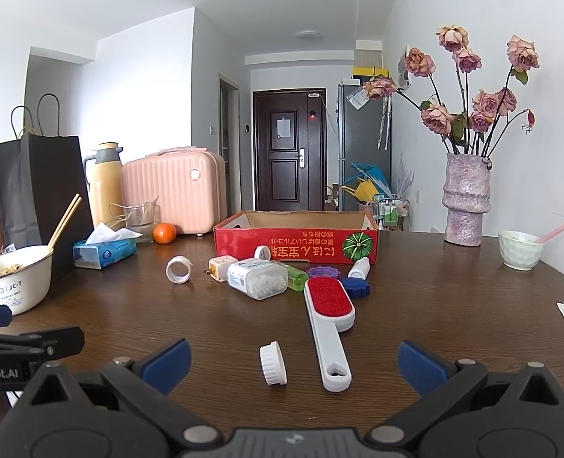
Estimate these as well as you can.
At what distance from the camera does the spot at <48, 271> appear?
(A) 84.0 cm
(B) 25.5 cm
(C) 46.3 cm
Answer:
(C) 46.3 cm
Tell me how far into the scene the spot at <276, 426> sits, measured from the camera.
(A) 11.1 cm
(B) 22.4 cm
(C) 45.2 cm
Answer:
(B) 22.4 cm
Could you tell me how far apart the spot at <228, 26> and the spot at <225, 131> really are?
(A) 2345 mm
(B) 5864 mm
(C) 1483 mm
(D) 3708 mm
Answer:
(C) 1483 mm
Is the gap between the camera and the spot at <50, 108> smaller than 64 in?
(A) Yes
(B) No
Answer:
(B) No
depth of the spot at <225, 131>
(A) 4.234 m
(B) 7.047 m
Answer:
(A) 4.234 m
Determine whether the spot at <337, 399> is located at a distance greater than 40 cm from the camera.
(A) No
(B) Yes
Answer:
(A) No
